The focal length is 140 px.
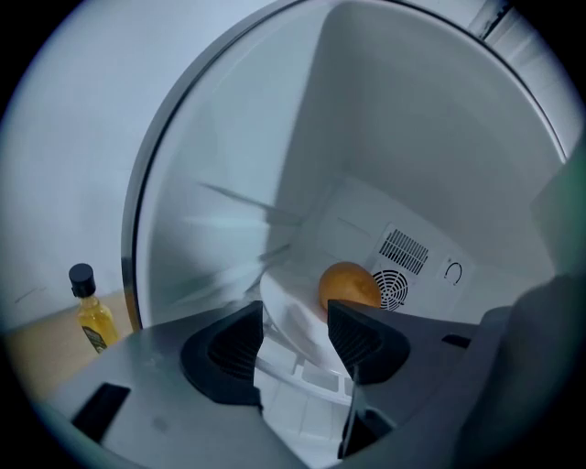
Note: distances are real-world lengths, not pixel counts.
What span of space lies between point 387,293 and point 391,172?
185 mm

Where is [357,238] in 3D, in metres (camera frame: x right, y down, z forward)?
(0.096, 0.007, 0.203)

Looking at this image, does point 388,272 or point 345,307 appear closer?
point 345,307

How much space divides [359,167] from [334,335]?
0.216 m

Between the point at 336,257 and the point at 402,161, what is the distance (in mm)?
178

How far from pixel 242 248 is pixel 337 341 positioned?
0.305 ft

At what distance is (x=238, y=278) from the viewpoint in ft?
0.314

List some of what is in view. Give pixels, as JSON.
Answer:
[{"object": "white plate", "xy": [282, 296]}]

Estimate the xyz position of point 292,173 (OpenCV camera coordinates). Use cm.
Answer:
(-0.2, -3.6, 7.9)

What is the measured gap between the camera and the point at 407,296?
182 mm

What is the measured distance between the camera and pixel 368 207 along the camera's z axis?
19.7 cm

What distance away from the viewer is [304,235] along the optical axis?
0.703ft

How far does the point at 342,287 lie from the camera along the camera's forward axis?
0.116 m

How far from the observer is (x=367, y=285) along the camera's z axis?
11.3cm

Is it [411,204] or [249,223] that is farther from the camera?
[411,204]

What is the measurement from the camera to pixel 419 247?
0.585ft

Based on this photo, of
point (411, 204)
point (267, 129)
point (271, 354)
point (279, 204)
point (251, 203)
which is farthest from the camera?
point (271, 354)

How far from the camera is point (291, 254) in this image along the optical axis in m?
0.218
